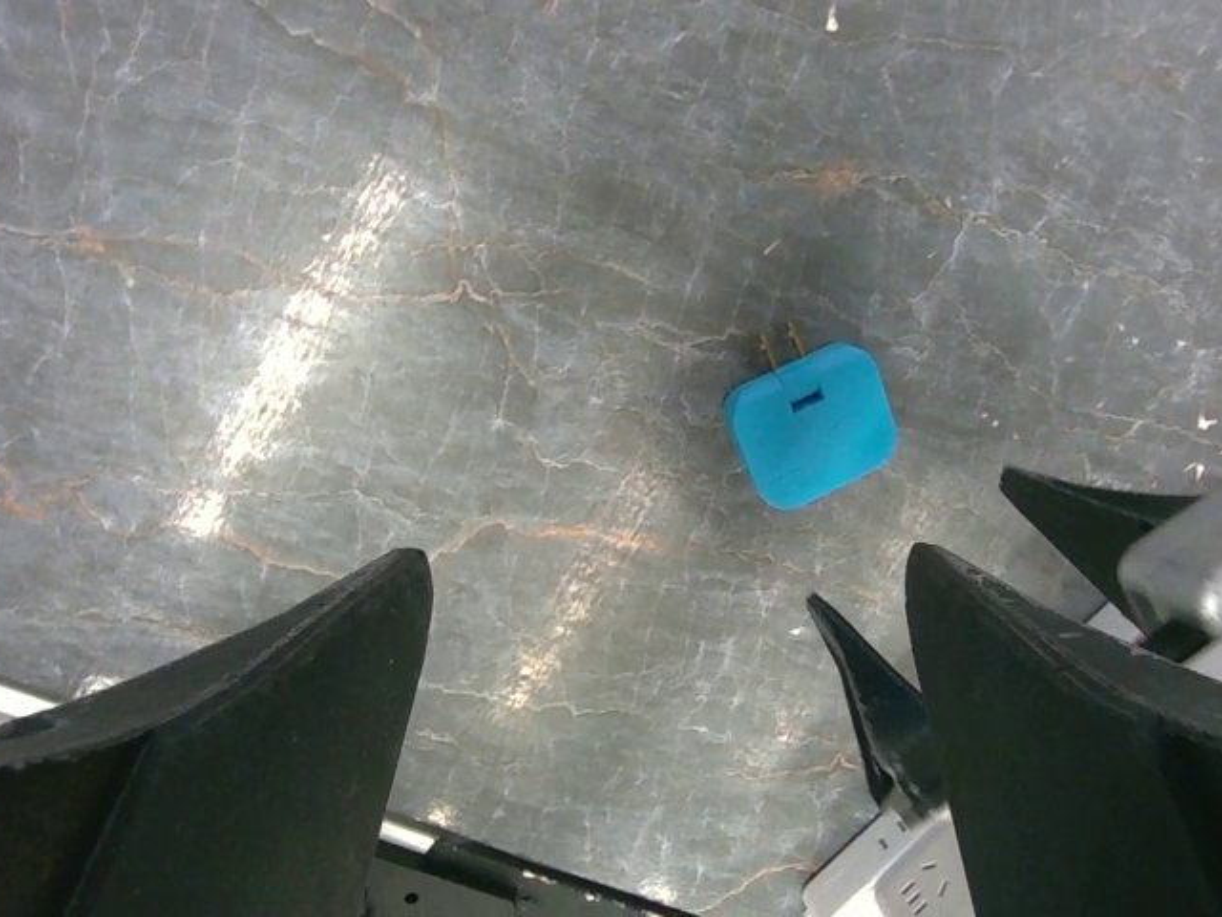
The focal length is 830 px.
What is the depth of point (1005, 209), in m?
0.35
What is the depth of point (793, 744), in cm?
40.6
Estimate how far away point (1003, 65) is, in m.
0.33
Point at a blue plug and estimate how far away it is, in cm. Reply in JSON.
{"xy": [812, 411], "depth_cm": 33.7}
